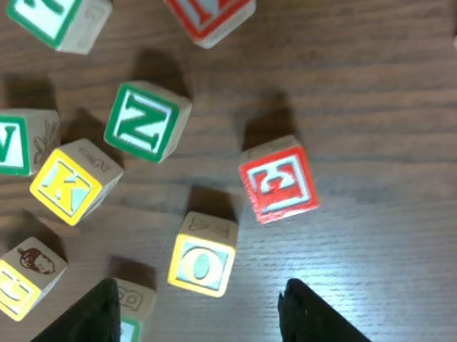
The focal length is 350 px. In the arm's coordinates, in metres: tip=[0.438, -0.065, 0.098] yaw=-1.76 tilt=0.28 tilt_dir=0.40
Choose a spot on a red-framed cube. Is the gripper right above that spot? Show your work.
Red-framed cube: at (275, 168)
Where the gripper would land: (224, 193)
Error right in the image ≈ 0.024 m
Error up in the image ≈ 0.022 m
Image right, in the arm's axes = (cos(yaw), sin(yaw)) = (cos(-1.76), sin(-1.76)) = (-0.188, -0.982)
Image up, in the arm's axes = (-sin(yaw), cos(yaw)) = (0.982, -0.188)
Move = error right × image right + error up × image up = 0.024 × (-0.188, -0.982) + 0.022 × (0.982, -0.188) = (0.017, -0.028) m
New position = tip + move = (0.438, -0.065) + (0.017, -0.028) = (0.455, -0.093) m
Distance to move = √(0.017² + (-0.028)²) = 0.033 m
Lined up (within 0.02 m)? 0.033 ≥ 0.02, so no
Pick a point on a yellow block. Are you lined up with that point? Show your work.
Yellow block: at (65, 188)
Where the gripper would land: (224, 193)
Error right in the image ≈ -0.078 m
Error up in the image ≈ 0.007 m
Image right, in the arm's axes = (cos(yaw), sin(yaw)) = (cos(-1.76), sin(-1.76)) = (-0.188, -0.982)
Image up, in the arm's axes = (-sin(yaw), cos(yaw)) = (0.982, -0.188)
Move = error right × image right + error up × image up = -0.078 × (-0.188, -0.982) + 0.007 × (0.982, -0.188) = (0.022, 0.075) m
New position = tip + move = (0.438, -0.065) + (0.022, 0.075) = (0.460, 0.010) m
Distance to move = √(0.022² + 0.075²) = 0.078 m
Lined up (within 0.02 m)? 0.078 ≥ 0.02, so no
